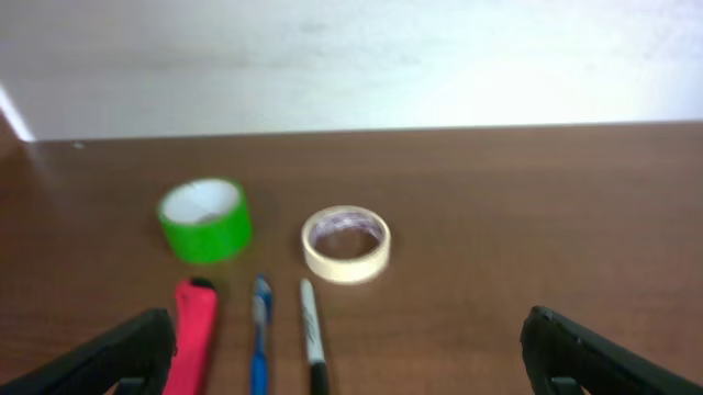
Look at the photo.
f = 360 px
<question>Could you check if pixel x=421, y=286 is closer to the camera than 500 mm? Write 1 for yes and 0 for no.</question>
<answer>1</answer>
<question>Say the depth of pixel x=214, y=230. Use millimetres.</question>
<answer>352 mm.</answer>
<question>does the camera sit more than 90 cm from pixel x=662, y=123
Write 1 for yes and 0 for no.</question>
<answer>0</answer>
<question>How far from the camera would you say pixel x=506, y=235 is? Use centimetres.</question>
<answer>Its depth is about 40.0 cm.</answer>
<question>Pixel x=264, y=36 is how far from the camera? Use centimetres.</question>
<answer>About 54.3 cm from the camera.</answer>
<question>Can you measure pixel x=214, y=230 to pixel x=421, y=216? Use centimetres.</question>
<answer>Close to 23.2 cm.</answer>
